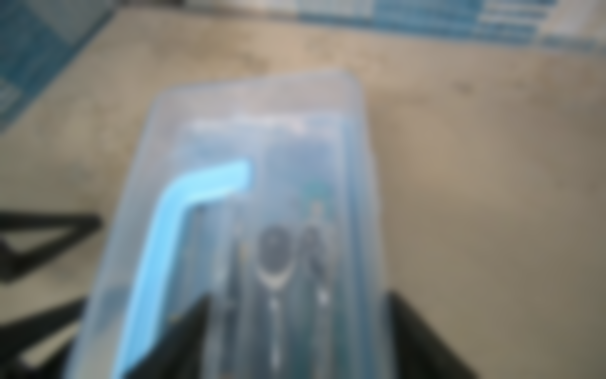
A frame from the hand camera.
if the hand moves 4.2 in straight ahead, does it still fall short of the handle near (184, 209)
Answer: No
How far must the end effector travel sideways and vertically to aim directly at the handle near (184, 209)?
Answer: Left: 2.6 in, then up: 0.8 in
